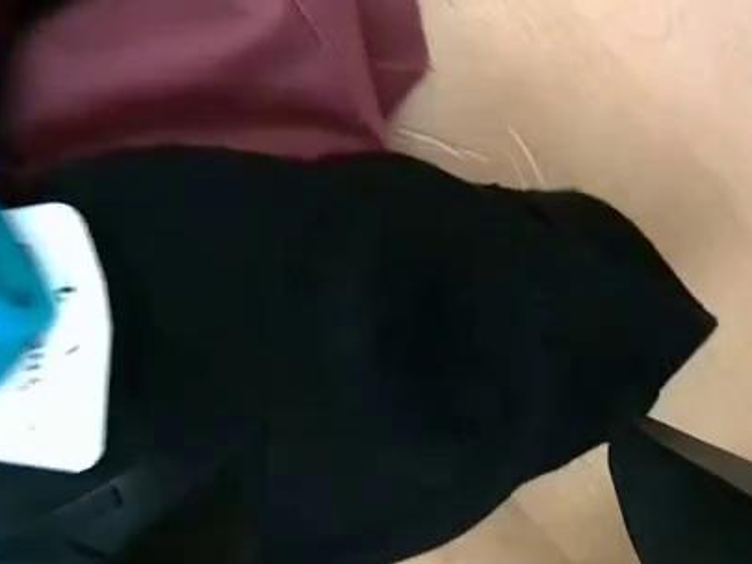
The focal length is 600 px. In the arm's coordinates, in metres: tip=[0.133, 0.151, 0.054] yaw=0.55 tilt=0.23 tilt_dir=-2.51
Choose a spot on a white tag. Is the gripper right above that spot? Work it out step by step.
White tag: pixel (60, 410)
Spot straight below the gripper: (470, 366)
Offset right in the picture: about -0.080 m
Offset up in the picture: about -0.002 m
Picture right, in the arm's axes = (cos(yaw), sin(yaw)) = (cos(0.55), sin(0.55)) = (0.853, 0.523)
Picture up, in the arm's axes = (-sin(yaw), cos(yaw)) = (-0.523, 0.853)
Move = offset right * picture right + offset up * picture up = -0.080 * (0.853, 0.523) + (-0.002) * (-0.523, 0.853) = (-0.067, -0.044) m
Target = tip + move = (0.133, 0.151) + (-0.067, -0.044) = (0.066, 0.107) m
Length of the move = sqrt((-0.067)^2 + (-0.044)^2) = 0.080 m
Lined up (within 0.02 m)? 0.080 >= 0.02, so no
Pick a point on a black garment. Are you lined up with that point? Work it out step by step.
Black garment: pixel (394, 316)
Spot straight below the gripper: (470, 366)
Offset right in the picture: about -0.017 m
Offset up in the picture: about 0.012 m
Picture right, in the arm's axes = (cos(yaw), sin(yaw)) = (cos(0.55), sin(0.55)) = (0.853, 0.523)
Picture up, in the arm's axes = (-sin(yaw), cos(yaw)) = (-0.523, 0.853)
Move = offset right * picture right + offset up * picture up = -0.017 * (0.853, 0.523) + 0.012 * (-0.523, 0.853) = (-0.021, 0.001) m
Target = tip + move = (0.133, 0.151) + (-0.021, 0.001) = (0.112, 0.152) m
Length of the move = sqrt((-0.021)^2 + 0.001^2) = 0.021 m
Lined up (within 0.02 m)? 0.021 >= 0.02, so no
